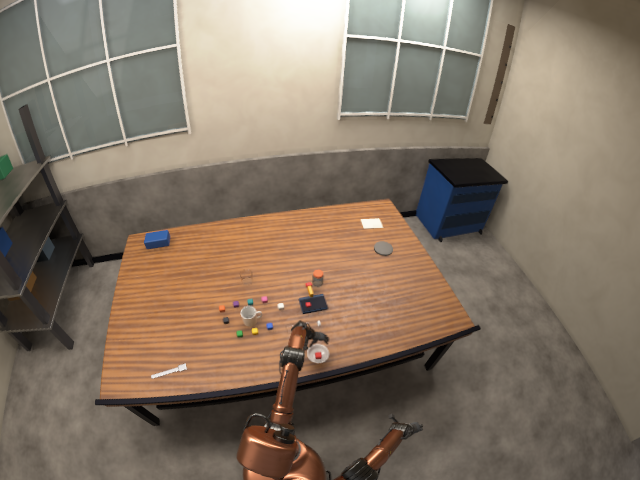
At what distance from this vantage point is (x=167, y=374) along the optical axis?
1.615 meters

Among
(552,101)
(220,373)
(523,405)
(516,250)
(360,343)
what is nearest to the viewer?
(220,373)

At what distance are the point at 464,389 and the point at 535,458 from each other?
40.34 inches

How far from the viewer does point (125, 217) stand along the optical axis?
3.021m

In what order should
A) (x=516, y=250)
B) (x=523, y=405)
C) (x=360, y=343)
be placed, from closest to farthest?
1. (x=360, y=343)
2. (x=523, y=405)
3. (x=516, y=250)

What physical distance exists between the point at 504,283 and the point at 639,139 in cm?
233.0

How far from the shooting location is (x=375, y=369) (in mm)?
2266

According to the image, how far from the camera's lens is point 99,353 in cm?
238.4

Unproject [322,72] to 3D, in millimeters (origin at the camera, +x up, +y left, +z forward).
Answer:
(1596, -24, 2654)

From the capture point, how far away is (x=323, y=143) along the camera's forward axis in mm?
3193

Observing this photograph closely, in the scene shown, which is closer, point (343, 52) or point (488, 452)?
point (488, 452)

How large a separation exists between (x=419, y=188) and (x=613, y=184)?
96.85 inches

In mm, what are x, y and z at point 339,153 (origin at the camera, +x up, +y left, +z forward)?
(940, -212, 3271)

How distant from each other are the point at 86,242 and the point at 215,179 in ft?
6.196

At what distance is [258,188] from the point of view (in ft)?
10.826

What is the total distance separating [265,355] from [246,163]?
2.007 meters

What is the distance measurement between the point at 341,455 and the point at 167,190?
9.809 ft

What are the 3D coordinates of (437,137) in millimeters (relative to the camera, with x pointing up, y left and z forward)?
(1267, -1452, 3495)

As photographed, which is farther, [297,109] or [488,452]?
[297,109]

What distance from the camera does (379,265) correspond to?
2.389m

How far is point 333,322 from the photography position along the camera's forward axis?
1.989 metres

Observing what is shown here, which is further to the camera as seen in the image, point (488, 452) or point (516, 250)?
point (516, 250)

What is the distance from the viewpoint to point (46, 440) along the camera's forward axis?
1594 mm
